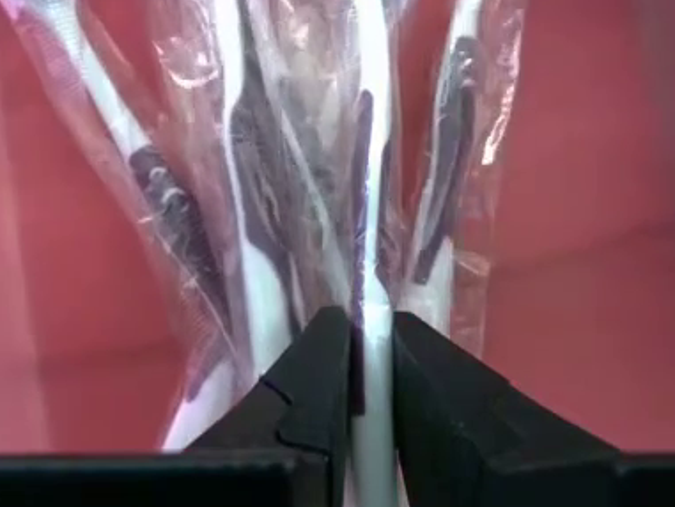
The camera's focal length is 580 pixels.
> What depth would a depth sensor at the camera report for the spot at pixel <482, 4>, in inches?
Along the camera's viewing axis, the spot at pixel <482, 4> is 5.5 inches out.
> How far is the spot at pixel <420, 100> away from the spot at pixel <66, 334>, in inches?
The actual distance between the spot at pixel <420, 100> and the spot at pixel <66, 334> is close to 4.0 inches.
> Need depth of the spot at pixel <576, 399> from the camera. Measure in inches.
The picture puts the spot at pixel <576, 399> at a depth of 5.6 inches.
> If I drew a straight line from the spot at pixel <617, 82> to the spot at pixel <410, 194>, how long would it be, in inches?
A straight line from the spot at pixel <617, 82> to the spot at pixel <410, 194> would be 2.5 inches long.
> i need the depth for the spot at pixel <420, 100>
Measure in inches.
Along the camera's viewing axis, the spot at pixel <420, 100> is 5.4 inches out.
> Need depth of the spot at pixel <410, 194> from the camera. Measure in inches.
Measured from the camera, the spot at pixel <410, 194> is 5.2 inches away.
> Find the depth of the spot at pixel <126, 18>. Measure in inches.
The spot at pixel <126, 18> lies at roughly 5.3 inches from the camera.
> Please estimate how far the spot at pixel <576, 399> lies from the spot at pixel <126, 18>. Measure in inches.
Taking depth into account, the spot at pixel <576, 399> and the spot at pixel <126, 18> are 5.7 inches apart.
